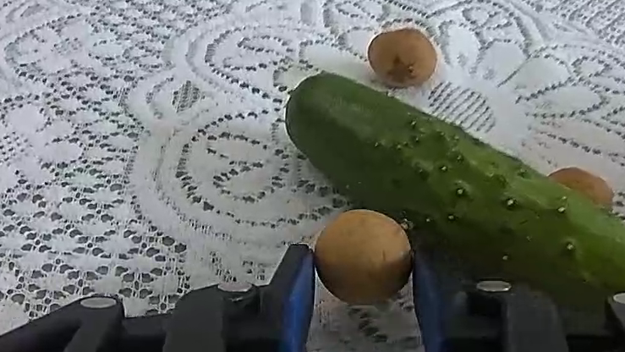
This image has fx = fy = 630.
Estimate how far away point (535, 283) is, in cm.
16.3
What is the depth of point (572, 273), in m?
0.158
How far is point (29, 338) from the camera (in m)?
0.079
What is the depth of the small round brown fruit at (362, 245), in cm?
15.4
